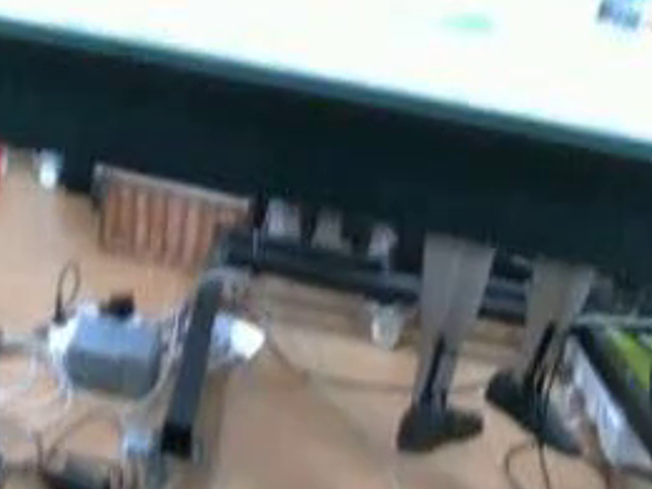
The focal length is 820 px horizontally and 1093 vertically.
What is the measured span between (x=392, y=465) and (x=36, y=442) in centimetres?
71.9

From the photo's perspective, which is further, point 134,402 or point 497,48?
point 134,402

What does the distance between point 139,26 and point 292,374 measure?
1.621 metres

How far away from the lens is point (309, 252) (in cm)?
211.8

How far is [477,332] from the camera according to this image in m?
2.263

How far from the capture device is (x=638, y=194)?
315 millimetres

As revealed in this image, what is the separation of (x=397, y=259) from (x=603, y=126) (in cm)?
183.4

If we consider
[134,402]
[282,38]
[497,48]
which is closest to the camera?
[282,38]

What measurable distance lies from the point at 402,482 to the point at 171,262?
88.1 centimetres

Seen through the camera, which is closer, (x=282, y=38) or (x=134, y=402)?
(x=282, y=38)

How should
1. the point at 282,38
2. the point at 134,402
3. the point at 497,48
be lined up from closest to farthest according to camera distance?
the point at 282,38 → the point at 497,48 → the point at 134,402

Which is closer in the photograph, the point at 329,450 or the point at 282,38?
the point at 282,38

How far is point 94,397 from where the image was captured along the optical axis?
1.650 meters

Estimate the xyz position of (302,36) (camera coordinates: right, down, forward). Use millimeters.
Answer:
(-11, -63, 339)

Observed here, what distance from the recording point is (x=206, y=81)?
30.5 centimetres

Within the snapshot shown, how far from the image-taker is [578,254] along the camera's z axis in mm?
329

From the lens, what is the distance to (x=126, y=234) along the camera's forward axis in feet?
7.278

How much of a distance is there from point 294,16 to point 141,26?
87 millimetres

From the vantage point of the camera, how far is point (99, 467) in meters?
1.467

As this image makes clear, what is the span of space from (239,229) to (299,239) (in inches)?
6.36

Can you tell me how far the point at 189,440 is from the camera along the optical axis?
1.352 meters

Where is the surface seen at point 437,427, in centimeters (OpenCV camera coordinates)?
(18.0, 22.4, 134.1)

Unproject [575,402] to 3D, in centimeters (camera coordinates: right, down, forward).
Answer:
(59.1, 28.6, 200.6)
